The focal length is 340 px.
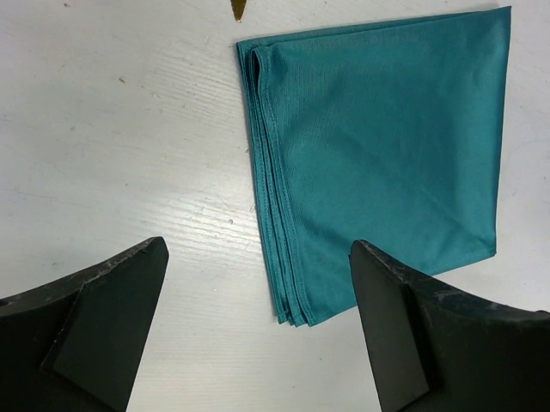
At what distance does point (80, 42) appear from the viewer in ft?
0.654

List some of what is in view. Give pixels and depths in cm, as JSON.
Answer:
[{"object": "napkin", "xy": [378, 154], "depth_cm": 29.1}]

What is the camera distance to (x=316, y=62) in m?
0.250

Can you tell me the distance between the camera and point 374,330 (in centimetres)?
11.6

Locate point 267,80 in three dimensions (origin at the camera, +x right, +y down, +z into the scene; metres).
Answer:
(-0.001, -0.092, 0.240)

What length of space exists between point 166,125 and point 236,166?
0.188 feet

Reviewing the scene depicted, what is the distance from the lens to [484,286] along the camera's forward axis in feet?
1.273

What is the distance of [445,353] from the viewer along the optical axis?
0.068m

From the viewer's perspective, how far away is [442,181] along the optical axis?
0.323 metres

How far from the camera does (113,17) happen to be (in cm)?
20.2

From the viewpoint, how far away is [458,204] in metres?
0.338

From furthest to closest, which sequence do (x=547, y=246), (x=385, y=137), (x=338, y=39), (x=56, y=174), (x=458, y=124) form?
(x=547, y=246) → (x=458, y=124) → (x=385, y=137) → (x=338, y=39) → (x=56, y=174)

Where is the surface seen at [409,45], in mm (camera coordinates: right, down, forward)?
(115, -134, 273)

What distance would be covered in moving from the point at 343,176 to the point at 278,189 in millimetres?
60

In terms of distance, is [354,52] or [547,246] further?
[547,246]

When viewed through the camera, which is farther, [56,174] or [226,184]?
[226,184]

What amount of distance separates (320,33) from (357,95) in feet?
0.181

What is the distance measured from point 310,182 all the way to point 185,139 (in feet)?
0.344
